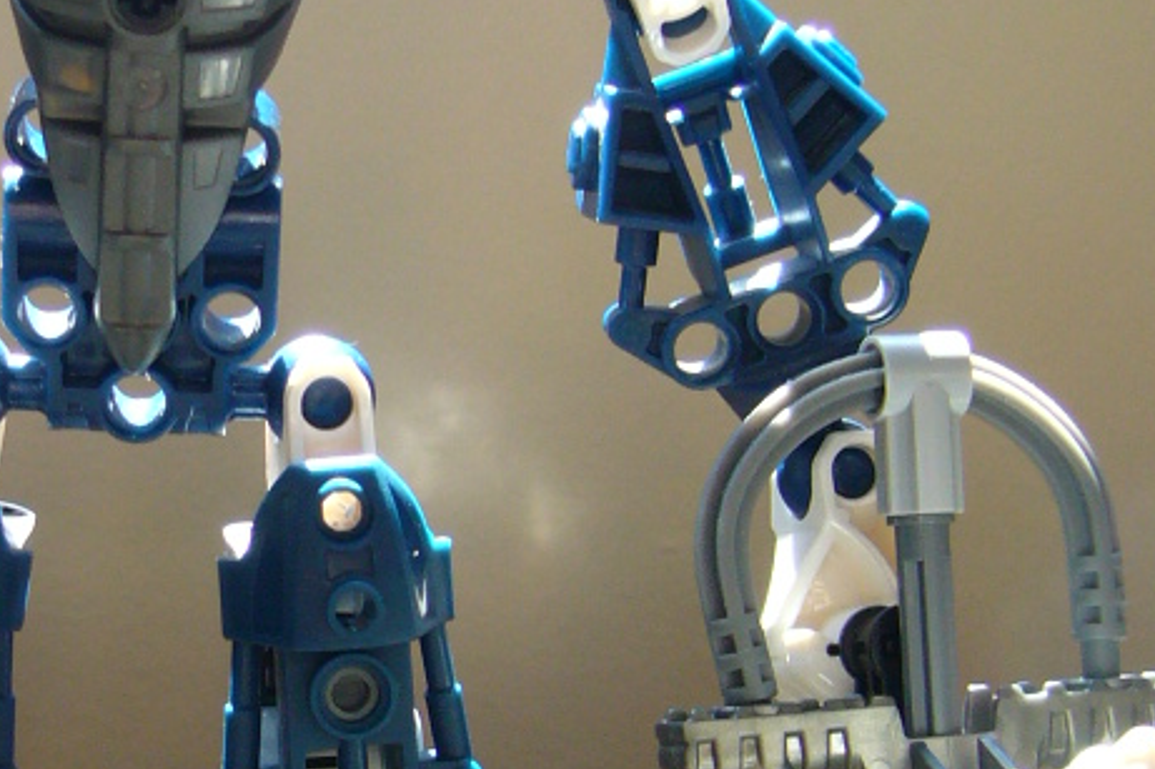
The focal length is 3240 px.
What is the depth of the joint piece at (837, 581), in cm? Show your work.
Edges: (834, 426), (832, 704)
Actual span: about 2.6 cm
Apparent span = sqrt((834 - 832)^2 + (704 - 426)^2) = 278 px
Distance from the camera = focal length * actual span / apparent span = 3240 * 2.6 / 278 = 30.3 cm
